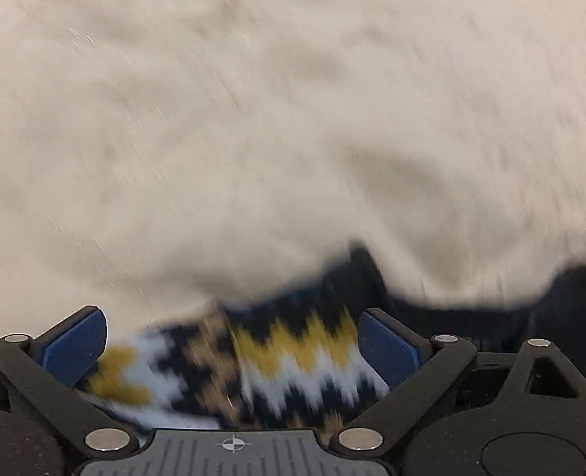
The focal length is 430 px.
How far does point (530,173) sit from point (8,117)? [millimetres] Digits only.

324

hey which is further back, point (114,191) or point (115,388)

point (114,191)

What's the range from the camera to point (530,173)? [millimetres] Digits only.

265

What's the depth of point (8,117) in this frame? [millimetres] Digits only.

177

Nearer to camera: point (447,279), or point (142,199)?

point (142,199)

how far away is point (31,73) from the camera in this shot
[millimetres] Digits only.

192

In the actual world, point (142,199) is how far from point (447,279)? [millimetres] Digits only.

155

